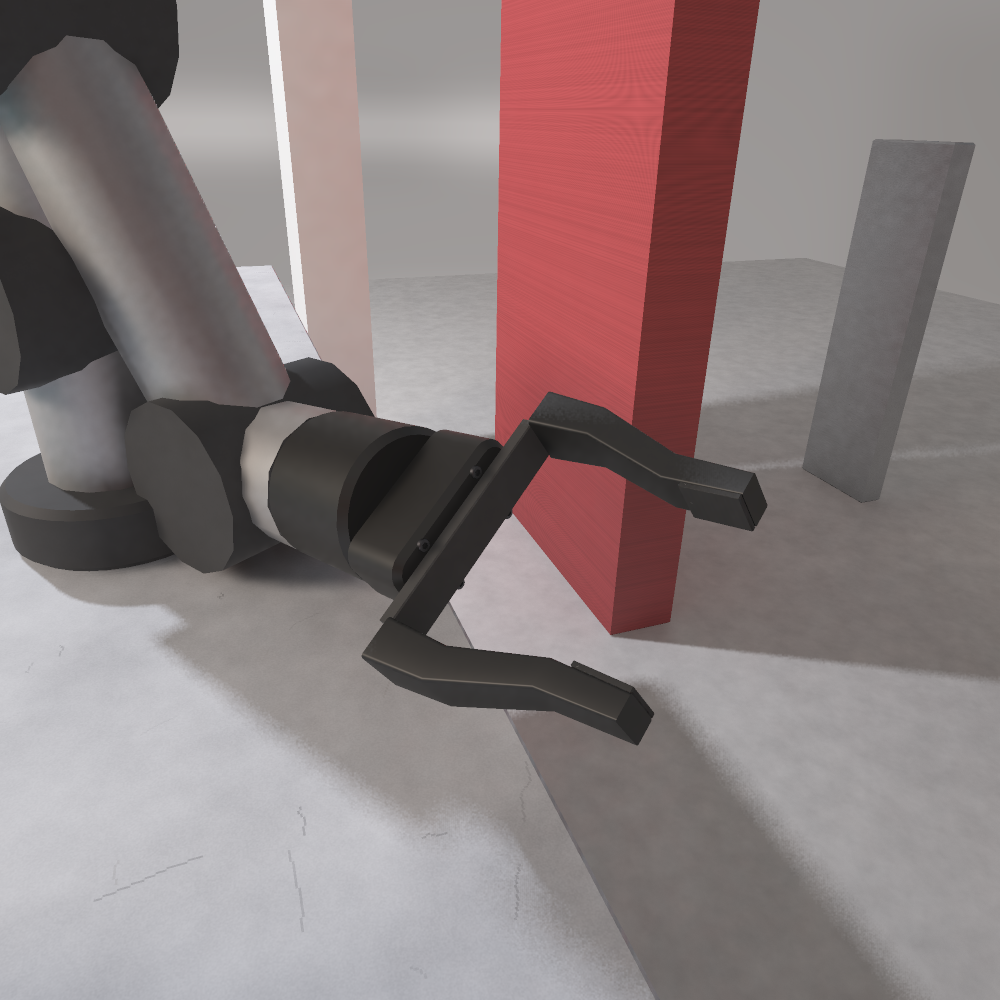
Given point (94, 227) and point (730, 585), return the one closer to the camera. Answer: Point (94, 227)
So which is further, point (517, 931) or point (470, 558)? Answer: Point (470, 558)
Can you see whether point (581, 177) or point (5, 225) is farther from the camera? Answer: Point (581, 177)
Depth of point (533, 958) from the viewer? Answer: 8.3 inches
